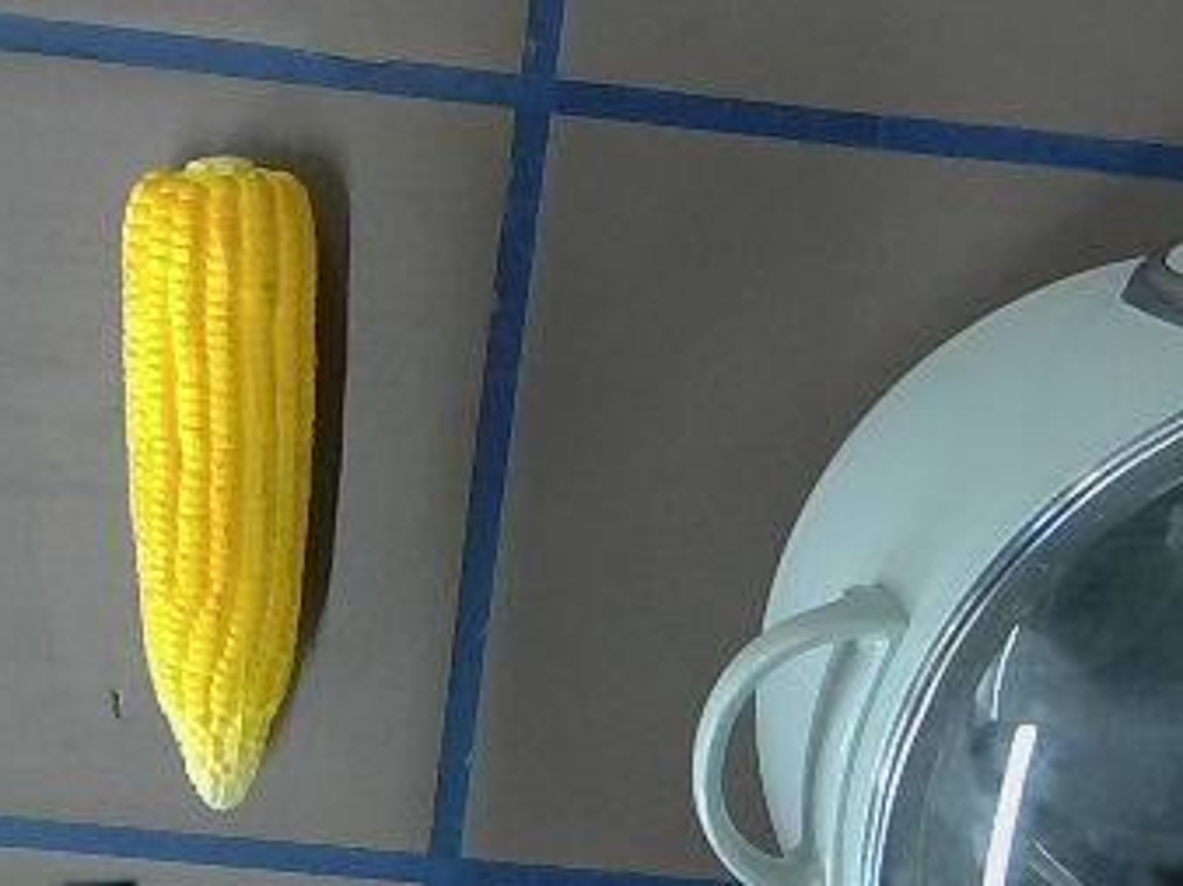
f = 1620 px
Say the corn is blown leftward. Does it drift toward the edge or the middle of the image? the edge
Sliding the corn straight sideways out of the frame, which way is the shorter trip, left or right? left
